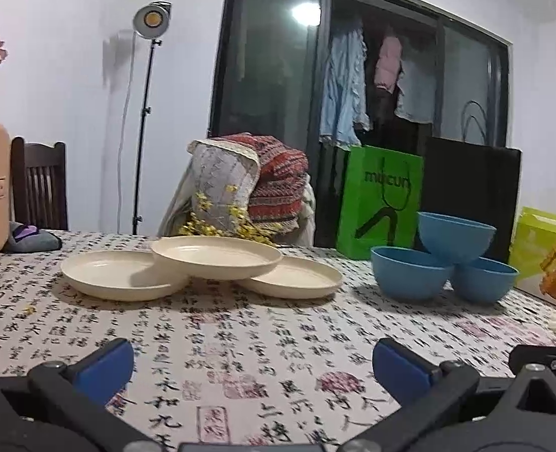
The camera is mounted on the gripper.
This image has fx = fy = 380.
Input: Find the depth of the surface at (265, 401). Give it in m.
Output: Its depth is about 0.291 m.
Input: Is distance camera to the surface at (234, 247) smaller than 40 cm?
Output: No.
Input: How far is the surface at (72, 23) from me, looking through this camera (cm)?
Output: Approximately 116.3 cm.
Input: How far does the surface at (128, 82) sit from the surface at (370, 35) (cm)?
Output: I'd say 212.5 cm.
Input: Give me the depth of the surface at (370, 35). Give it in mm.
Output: The camera is 2910 mm from the surface at (370, 35).
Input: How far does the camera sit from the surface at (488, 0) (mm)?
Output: Estimated at 2451 mm.
